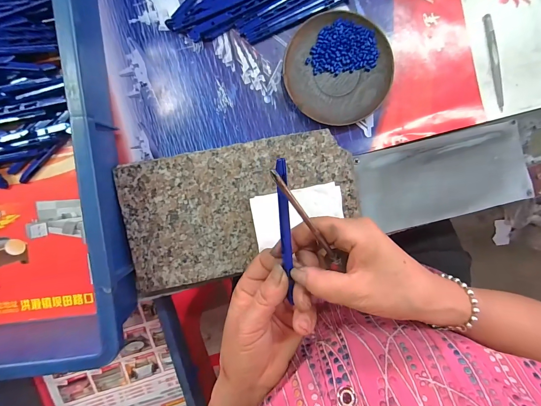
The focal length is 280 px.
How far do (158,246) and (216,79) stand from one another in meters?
0.189

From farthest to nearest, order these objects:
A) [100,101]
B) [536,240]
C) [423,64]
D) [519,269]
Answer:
1. [519,269]
2. [536,240]
3. [423,64]
4. [100,101]

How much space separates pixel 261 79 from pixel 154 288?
9.96 inches

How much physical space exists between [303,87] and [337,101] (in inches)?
1.61

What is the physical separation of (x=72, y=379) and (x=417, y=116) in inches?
27.14

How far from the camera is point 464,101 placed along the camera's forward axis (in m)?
0.303

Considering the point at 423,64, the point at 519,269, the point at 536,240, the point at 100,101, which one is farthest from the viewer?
the point at 519,269

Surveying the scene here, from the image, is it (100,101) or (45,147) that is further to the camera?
(45,147)

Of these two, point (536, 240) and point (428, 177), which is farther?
point (536, 240)

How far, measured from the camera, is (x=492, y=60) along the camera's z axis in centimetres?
29.5

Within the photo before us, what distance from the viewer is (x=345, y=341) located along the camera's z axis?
249mm

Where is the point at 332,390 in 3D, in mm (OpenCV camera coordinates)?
(49, 145, 224)

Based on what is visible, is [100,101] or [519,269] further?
[519,269]

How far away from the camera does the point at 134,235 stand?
0.996 ft

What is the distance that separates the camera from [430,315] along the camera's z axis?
206 mm

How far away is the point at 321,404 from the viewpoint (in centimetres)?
22.1

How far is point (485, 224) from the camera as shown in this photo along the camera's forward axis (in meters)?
0.984

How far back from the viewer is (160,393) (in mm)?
536

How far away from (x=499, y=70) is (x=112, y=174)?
43.6 cm

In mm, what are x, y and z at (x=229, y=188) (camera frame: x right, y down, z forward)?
(-42, -15, 296)

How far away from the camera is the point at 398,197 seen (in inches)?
12.18

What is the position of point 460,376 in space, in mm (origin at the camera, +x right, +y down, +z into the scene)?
(137, 124, 199)

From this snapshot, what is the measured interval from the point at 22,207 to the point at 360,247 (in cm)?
35.4
